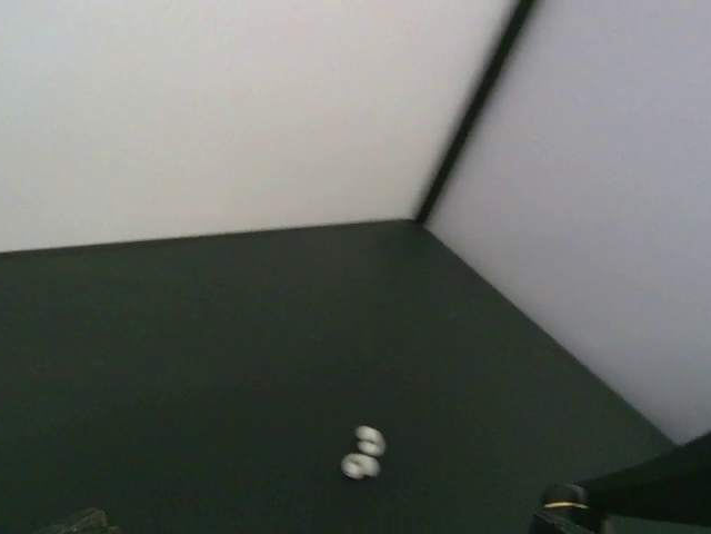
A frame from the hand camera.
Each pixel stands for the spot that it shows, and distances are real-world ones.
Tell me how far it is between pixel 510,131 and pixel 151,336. around 67.1 cm
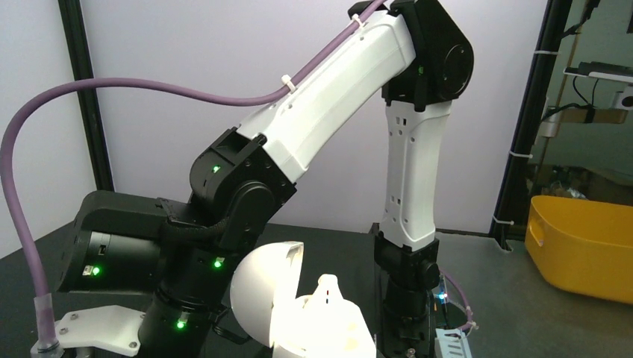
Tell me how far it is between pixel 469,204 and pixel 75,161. around 95.7 cm
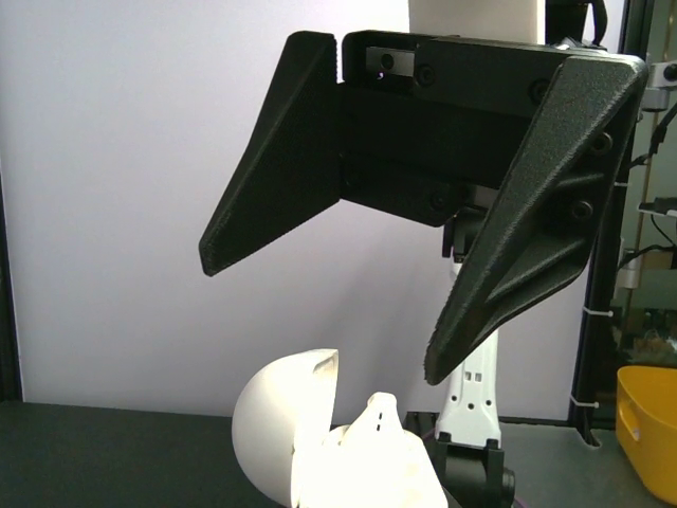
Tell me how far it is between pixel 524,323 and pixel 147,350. around 65.3 cm
